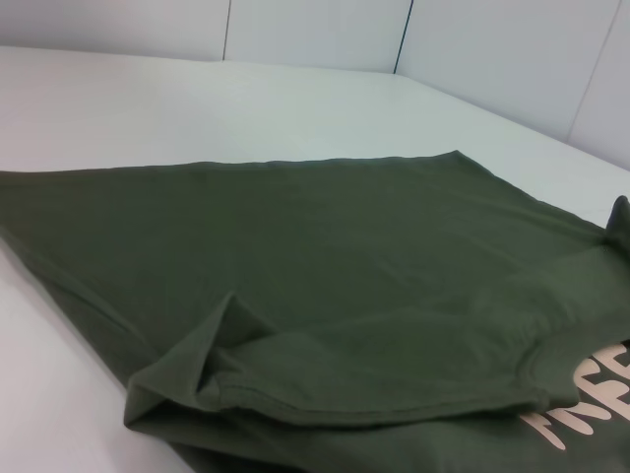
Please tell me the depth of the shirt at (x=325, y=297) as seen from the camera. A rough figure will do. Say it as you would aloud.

thirty-eight centimetres

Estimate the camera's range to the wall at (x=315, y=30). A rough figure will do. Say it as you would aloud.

one hundred five centimetres

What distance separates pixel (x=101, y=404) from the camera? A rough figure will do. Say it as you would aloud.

twenty-six centimetres

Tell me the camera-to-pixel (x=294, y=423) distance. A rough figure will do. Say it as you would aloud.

twenty-seven centimetres

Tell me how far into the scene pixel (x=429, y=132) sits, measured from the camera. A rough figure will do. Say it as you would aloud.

eighty-three centimetres

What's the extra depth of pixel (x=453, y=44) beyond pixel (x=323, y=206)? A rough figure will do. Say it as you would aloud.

fifty-eight centimetres

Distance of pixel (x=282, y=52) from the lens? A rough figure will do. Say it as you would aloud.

one hundred three centimetres

